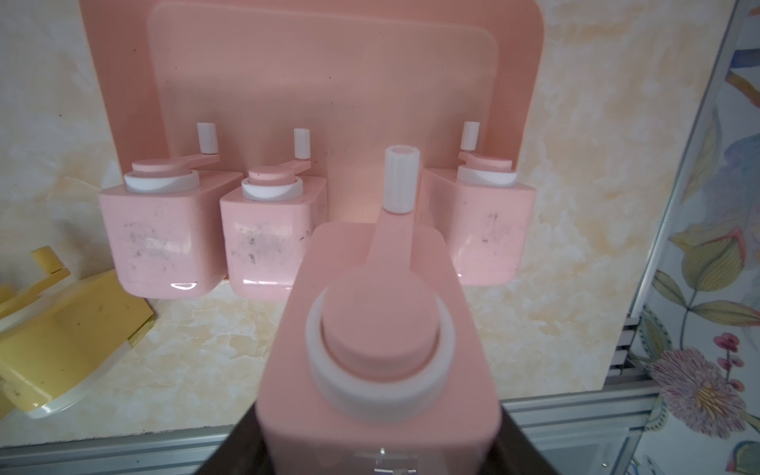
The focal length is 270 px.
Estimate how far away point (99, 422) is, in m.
0.297
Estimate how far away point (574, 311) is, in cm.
29.1
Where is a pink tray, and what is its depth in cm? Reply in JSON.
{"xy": [378, 73], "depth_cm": 19.9}
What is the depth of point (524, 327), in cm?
29.4
